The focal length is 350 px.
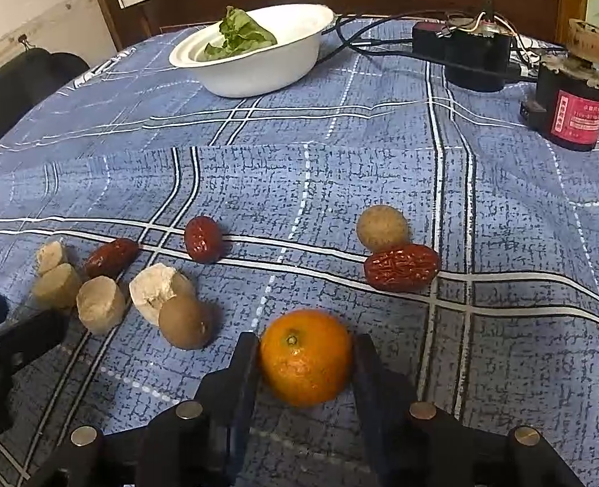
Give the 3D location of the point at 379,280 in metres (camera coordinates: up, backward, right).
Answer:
(-0.014, -0.134, 0.031)

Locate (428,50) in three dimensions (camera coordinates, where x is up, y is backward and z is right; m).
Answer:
(0.185, -0.283, 0.122)

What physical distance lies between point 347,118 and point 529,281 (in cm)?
16.3

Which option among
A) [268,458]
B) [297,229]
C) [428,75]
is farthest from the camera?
[428,75]

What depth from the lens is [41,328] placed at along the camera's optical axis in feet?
0.410

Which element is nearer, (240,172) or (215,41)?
(240,172)

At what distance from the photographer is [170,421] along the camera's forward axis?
0.226ft

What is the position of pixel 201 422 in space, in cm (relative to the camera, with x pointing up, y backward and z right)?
(-4.0, -7.0, -2.2)

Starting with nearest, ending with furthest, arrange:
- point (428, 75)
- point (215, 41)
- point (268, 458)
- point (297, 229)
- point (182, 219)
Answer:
1. point (268, 458)
2. point (297, 229)
3. point (182, 219)
4. point (428, 75)
5. point (215, 41)

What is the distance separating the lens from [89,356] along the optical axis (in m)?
0.140

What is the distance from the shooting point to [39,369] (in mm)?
138

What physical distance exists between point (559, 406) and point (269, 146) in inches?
7.18

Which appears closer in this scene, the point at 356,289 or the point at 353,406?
the point at 353,406

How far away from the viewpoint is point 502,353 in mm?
111

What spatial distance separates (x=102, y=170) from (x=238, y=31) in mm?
171

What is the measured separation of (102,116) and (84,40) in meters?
1.303

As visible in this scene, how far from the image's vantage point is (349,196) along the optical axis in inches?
6.96

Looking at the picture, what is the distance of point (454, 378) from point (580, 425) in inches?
2.16

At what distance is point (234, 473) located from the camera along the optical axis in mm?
62

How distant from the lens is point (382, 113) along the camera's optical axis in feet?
0.754

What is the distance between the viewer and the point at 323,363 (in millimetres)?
100

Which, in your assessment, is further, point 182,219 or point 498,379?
point 182,219

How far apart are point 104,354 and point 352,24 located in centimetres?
44.4
